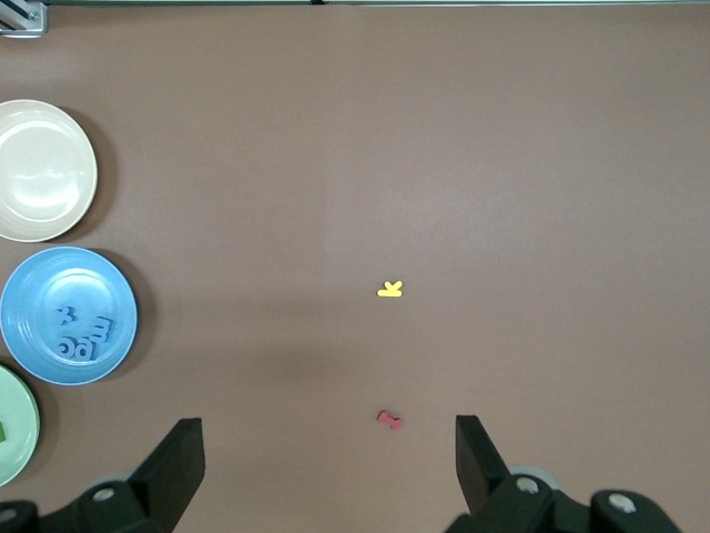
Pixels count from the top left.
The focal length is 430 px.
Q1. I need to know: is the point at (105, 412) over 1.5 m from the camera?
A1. nope

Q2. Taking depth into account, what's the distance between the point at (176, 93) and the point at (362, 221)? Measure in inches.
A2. That's roughly 12.8 in.

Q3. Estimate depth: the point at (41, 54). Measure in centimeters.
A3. Somewhere near 61.9 cm.

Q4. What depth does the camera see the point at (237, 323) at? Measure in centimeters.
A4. 62.4 cm or so.

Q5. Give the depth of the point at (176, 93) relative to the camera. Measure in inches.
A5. Approximately 24.2 in.

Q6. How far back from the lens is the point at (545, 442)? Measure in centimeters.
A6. Roughly 61.5 cm.

